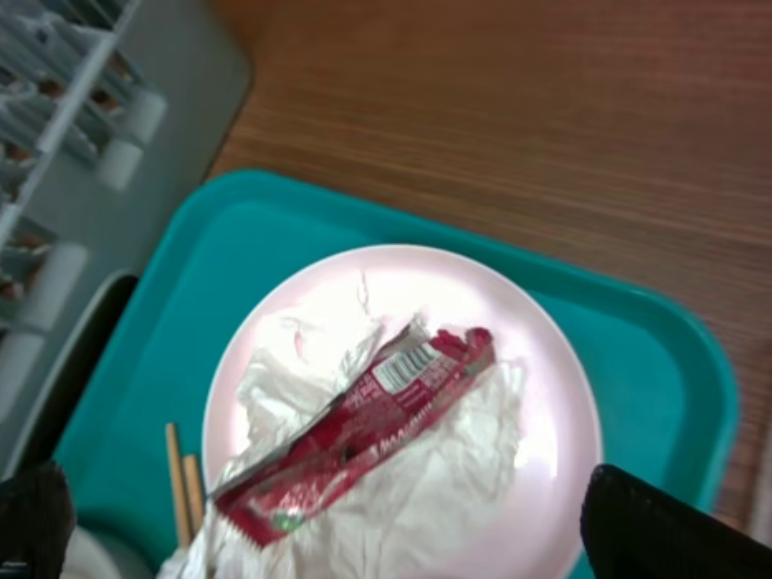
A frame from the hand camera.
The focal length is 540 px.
gripper-frame offset to the plate @ [518, 556] (m; positive means right and down and forward): 0.084, 0.128, 0.093
